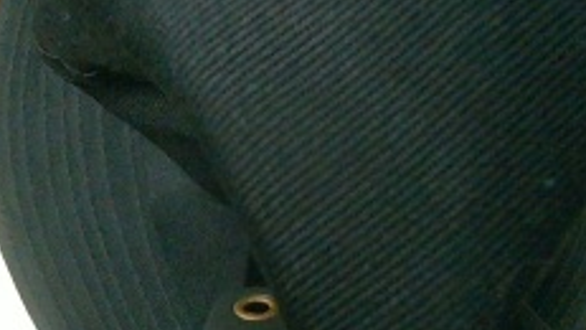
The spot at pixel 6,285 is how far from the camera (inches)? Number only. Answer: 15.4
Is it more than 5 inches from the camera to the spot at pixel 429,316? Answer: No
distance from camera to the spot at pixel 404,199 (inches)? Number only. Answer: 2.4
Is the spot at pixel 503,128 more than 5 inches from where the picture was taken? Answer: No
